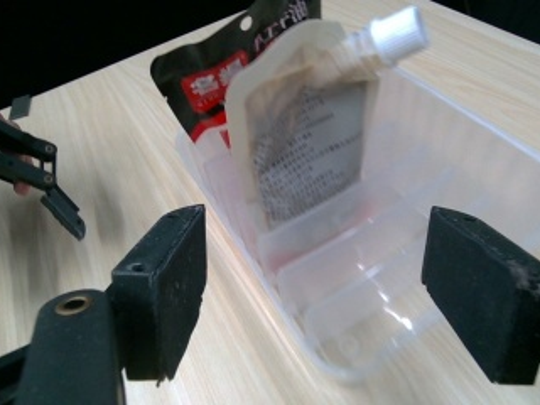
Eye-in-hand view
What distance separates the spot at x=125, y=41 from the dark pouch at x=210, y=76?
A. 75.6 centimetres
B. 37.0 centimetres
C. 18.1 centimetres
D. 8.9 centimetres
A.
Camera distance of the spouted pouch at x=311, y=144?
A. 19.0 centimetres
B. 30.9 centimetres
A.
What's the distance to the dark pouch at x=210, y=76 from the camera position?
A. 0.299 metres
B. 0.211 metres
B.
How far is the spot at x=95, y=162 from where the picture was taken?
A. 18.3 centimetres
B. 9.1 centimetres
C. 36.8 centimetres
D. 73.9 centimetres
C.
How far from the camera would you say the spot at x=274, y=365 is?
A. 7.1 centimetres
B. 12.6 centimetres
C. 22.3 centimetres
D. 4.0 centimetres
C.
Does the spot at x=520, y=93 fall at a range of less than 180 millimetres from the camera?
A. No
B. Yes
A.
